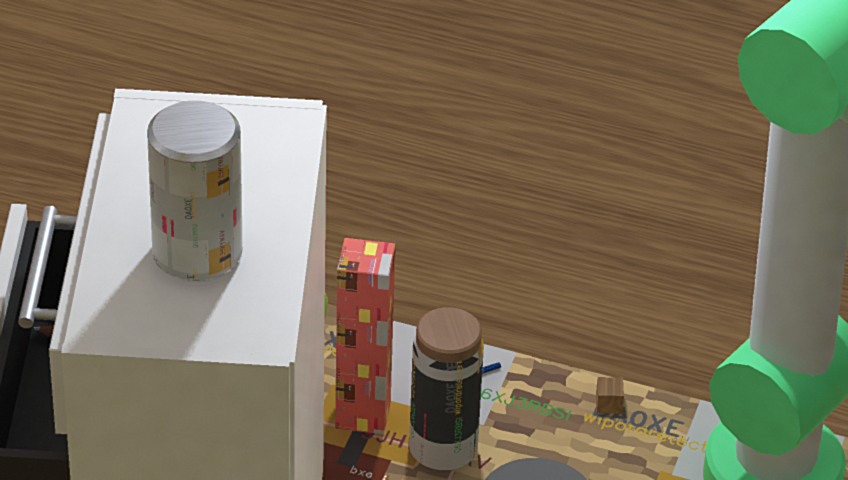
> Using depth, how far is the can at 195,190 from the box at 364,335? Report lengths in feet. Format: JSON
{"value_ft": 1.5}
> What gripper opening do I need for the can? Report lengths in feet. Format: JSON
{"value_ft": 0.2}
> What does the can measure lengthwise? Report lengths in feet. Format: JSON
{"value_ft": 0.4}
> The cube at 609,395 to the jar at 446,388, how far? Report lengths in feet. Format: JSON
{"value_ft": 0.6}
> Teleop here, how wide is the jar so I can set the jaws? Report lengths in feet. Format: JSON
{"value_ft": 0.2}
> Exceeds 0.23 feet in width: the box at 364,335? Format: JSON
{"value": false}
